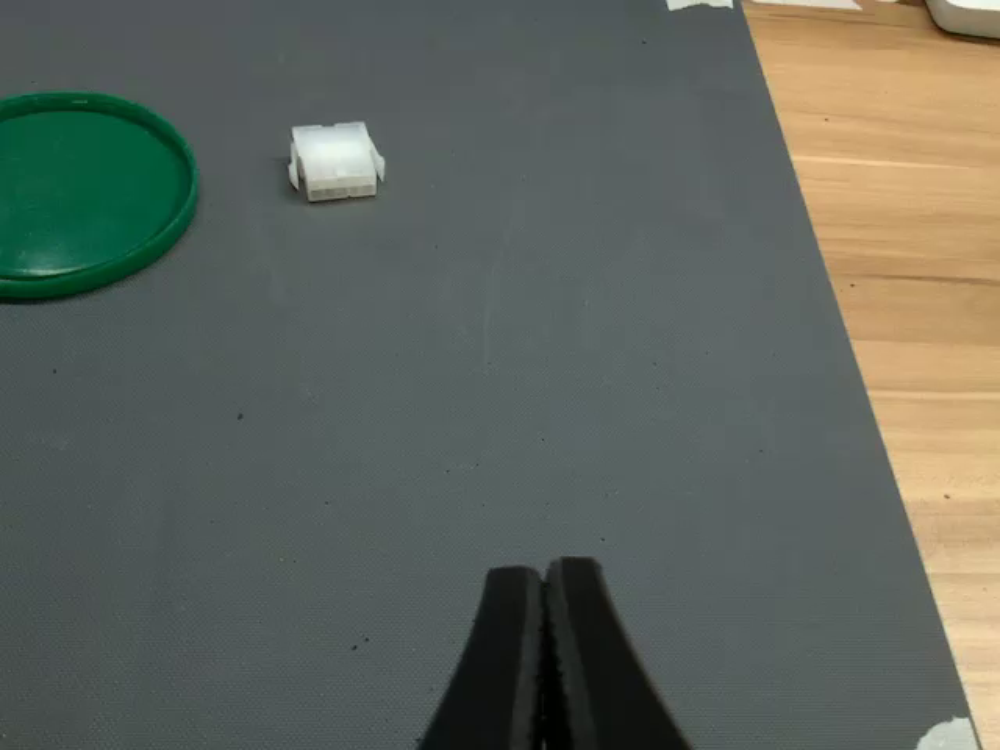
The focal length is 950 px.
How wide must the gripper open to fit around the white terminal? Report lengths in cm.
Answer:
Looks like 3cm.
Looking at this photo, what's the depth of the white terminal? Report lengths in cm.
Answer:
Roughly 31cm from the viewpoint.
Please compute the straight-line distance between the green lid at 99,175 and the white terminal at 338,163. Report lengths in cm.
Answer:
Roughly 7cm in a straight line.
